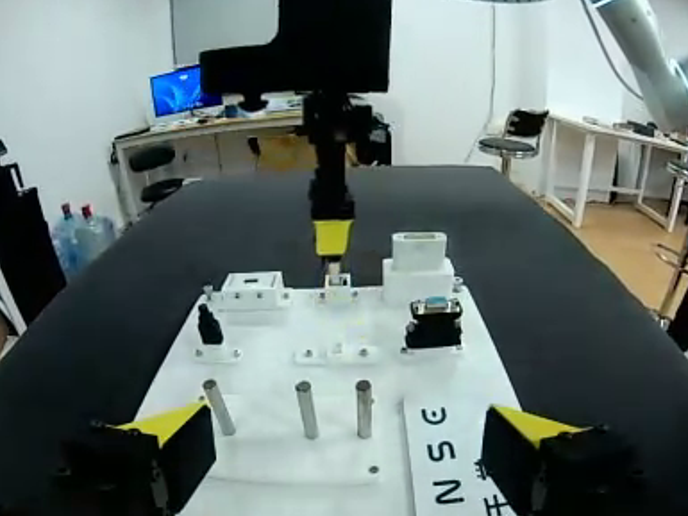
What distance is the spot at (143, 15) from the camera at? No need to be exact. Say it as you would aloud. Answer: Two hundred thirty-eight centimetres
Of the spot at (587, 109) and the spot at (192, 445), which is a longer way from the camera? Answer: The spot at (587, 109)
Figure out whether the spot at (154, 224) or the spot at (318, 381) is nearer the camera. Answer: The spot at (318, 381)
